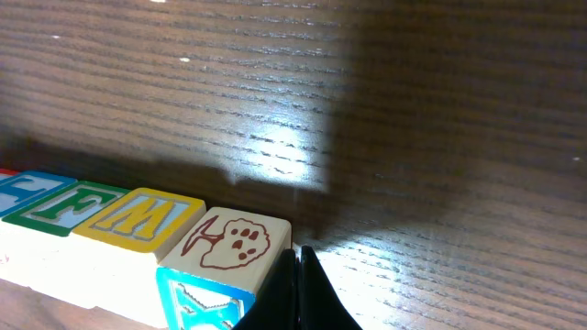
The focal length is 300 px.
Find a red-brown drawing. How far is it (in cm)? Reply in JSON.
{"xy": [241, 244], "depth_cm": 9.0}
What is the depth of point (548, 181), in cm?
7.3
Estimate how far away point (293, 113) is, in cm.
8.6
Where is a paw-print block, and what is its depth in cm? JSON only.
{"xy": [213, 270], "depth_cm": 8.1}
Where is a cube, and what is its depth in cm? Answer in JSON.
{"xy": [125, 238], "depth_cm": 8.7}
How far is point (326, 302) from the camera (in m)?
0.061
